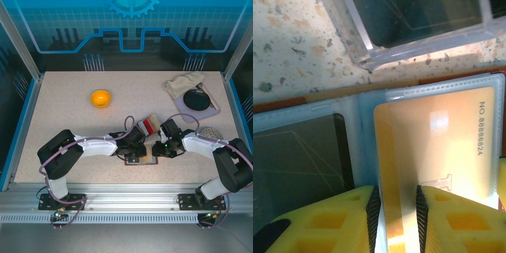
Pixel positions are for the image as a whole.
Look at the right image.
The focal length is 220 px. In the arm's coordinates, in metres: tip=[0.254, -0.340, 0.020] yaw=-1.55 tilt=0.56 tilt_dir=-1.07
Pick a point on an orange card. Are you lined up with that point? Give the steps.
Orange card: at (440, 144)
Going straight down, the gripper lands at: (397, 197)
Gap right in the image ≈ 0.017 m
Gap up in the image ≈ 0.022 m
Image right, in the arm's axes = (cos(yaw), sin(yaw)) = (cos(-1.55), sin(-1.55)) = (0.021, -1.000)
Image up, in the arm's axes = (-sin(yaw), cos(yaw)) = (1.000, 0.021)
Move = gap right × image right + gap up × image up = 0.017 × (0.021, -1.000) + 0.022 × (1.000, 0.021) = (0.022, -0.017) m
Target = tip + move = (0.254, -0.340) + (0.022, -0.017) = (0.276, -0.357) m
Length of the move = √(0.022² + (-0.017)²) = 0.028 m
Lined up (within 0.02 m)? 0.028 ≥ 0.02, so no
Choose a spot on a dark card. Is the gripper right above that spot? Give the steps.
Dark card: at (273, 161)
Going straight down, the gripper lands at: (397, 197)
Gap right in the image ≈ -0.043 m
Gap up in the image ≈ 0.024 m
Image right, in the arm's axes = (cos(yaw), sin(yaw)) = (cos(-1.55), sin(-1.55)) = (0.021, -1.000)
Image up, in the arm's axes = (-sin(yaw), cos(yaw)) = (1.000, 0.021)
Move = gap right × image right + gap up × image up = -0.043 × (0.021, -1.000) + 0.024 × (1.000, 0.021) = (0.023, 0.044) m
Target = tip + move = (0.254, -0.340) + (0.023, 0.044) = (0.277, -0.296) m
Length of the move = √(0.023² + 0.044²) = 0.050 m
Lined up (within 0.02 m)? 0.050 ≥ 0.02, so no
